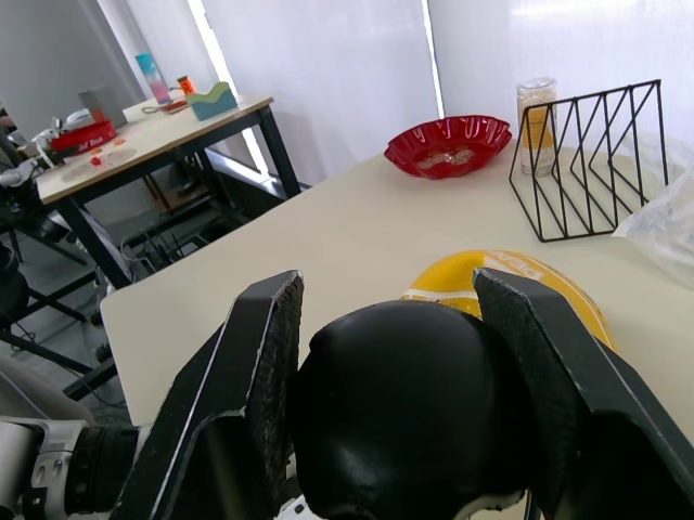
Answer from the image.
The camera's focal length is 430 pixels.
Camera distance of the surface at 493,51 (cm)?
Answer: 84.0 cm.
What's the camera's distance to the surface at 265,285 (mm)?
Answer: 83 mm.
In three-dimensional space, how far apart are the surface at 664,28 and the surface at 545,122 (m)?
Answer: 0.231 m.
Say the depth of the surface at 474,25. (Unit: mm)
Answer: 852 mm.
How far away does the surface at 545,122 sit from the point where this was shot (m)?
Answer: 0.574 m.
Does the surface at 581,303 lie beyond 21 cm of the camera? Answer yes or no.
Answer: Yes.
